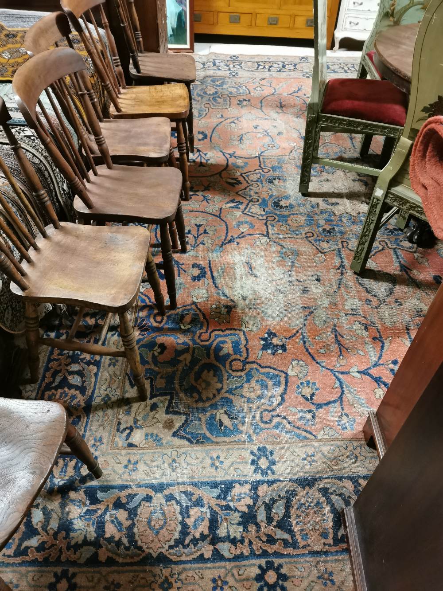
What distance is the turned chair leg at column 133, row 354 from the camera at?
Options: 326 cm | 164 cm
164 cm
i need the depth for the red velvet seat cushion at column 366, row 100
Options: 386 cm | 228 cm | 652 cm | 1101 cm
228 cm
Say the depth of the wooden chair at column 109, row 177.
Options: 601 cm | 187 cm | 1078 cm | 335 cm
187 cm
At what distance from the camera does the chair seat at column 87, row 266 appear?
Options: 157 cm | 303 cm
157 cm
Camera distance of the green chair leg at column 368, row 232?
Options: 506 cm | 208 cm | 789 cm | 324 cm
208 cm
